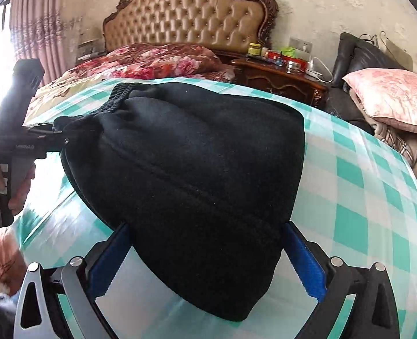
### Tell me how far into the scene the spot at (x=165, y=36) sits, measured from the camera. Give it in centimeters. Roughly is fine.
Approx. 133 centimeters.

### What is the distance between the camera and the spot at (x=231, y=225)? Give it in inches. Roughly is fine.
Approx. 4 inches.

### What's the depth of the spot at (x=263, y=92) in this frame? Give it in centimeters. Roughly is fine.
Approx. 45 centimeters.

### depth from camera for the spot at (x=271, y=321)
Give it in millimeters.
Approx. 94 millimeters.

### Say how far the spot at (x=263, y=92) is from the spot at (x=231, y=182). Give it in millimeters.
Approx. 429 millimeters.

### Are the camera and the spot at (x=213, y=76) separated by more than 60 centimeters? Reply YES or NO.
YES.

